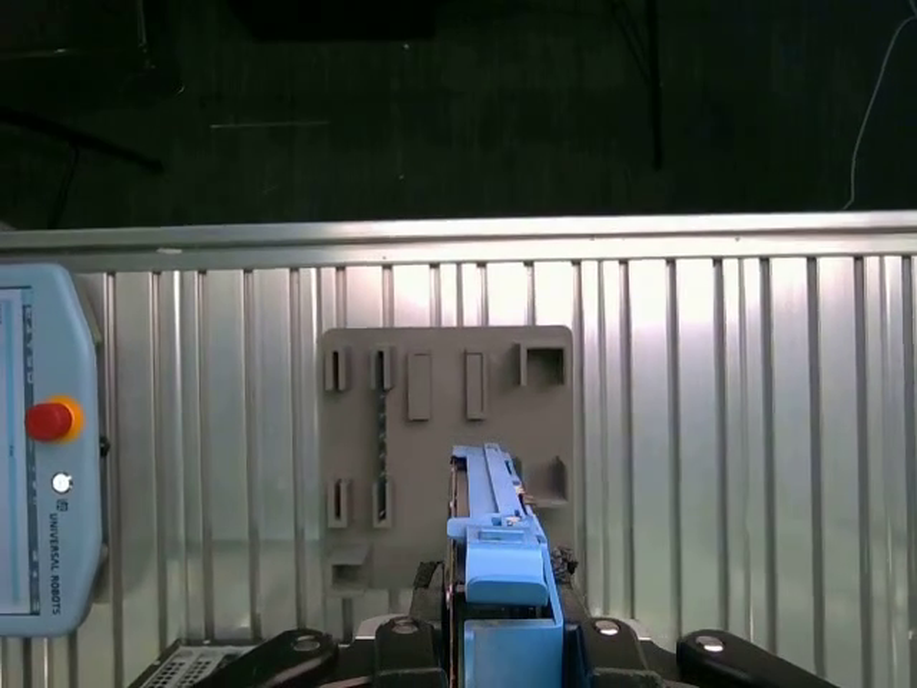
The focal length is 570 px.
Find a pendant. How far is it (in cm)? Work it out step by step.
Pixel: (43, 446)
Endpoints: (51, 264), (51, 637)
Size in the image = 637 - 264 = 373 px
True size: about 29.1 cm
Distance from the camera = focal length * true size / size in the image = 570 * 29.1 / 373 = 44.5 cm
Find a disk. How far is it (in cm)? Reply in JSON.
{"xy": [493, 509], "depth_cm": 17.6}
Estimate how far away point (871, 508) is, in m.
0.471
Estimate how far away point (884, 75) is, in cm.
130.4
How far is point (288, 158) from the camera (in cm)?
128.2
